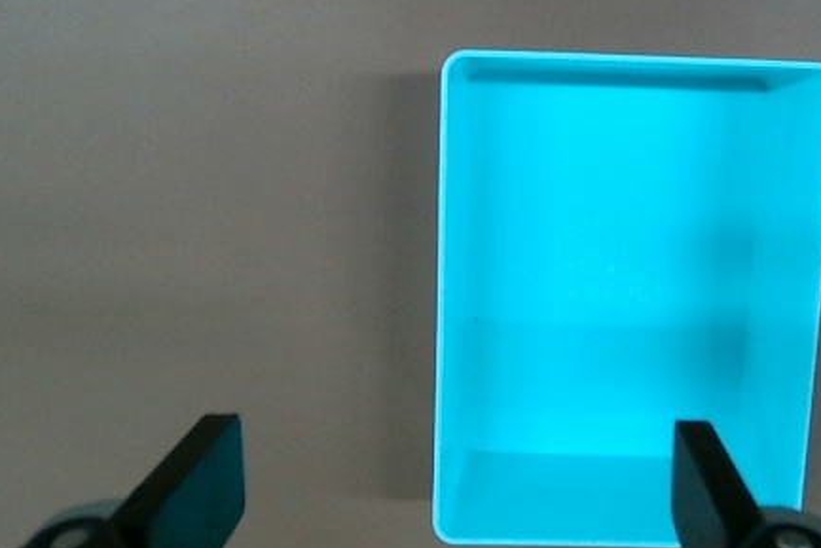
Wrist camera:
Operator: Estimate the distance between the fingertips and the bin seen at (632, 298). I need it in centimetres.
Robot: 41.1
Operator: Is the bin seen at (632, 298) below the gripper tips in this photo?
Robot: no
